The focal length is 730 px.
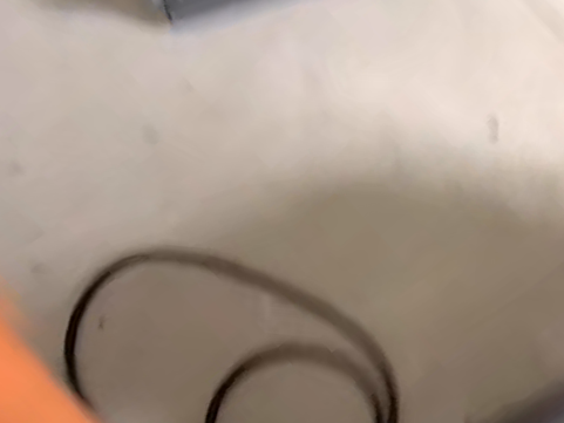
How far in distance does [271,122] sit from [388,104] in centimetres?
13.6

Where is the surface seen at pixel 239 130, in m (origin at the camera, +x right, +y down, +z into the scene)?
(-0.047, -0.091, 0.828)

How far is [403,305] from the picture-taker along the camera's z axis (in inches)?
28.40

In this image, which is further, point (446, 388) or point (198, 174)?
point (198, 174)

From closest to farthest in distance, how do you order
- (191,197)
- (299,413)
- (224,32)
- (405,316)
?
(299,413)
(405,316)
(191,197)
(224,32)

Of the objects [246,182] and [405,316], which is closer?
[405,316]

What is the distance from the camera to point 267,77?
0.853 metres

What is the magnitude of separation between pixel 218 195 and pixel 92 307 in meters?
0.182

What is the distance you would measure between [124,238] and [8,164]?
157mm

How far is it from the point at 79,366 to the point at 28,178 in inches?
9.02

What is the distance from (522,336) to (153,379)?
34.6 centimetres

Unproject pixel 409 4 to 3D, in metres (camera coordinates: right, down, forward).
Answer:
(0.155, -0.251, 0.885)

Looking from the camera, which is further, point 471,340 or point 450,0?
point 450,0

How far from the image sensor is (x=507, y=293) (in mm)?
697

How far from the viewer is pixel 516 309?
0.680m

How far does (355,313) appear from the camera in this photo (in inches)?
28.70

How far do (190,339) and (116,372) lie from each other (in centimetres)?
7.6

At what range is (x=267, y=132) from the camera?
2.725 ft

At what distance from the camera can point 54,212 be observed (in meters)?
0.773

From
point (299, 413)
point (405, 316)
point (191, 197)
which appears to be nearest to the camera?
point (299, 413)

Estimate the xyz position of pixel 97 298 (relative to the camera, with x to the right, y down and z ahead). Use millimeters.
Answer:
(-181, 86, 720)

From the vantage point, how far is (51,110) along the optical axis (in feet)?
2.713

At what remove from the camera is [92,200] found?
77.6cm
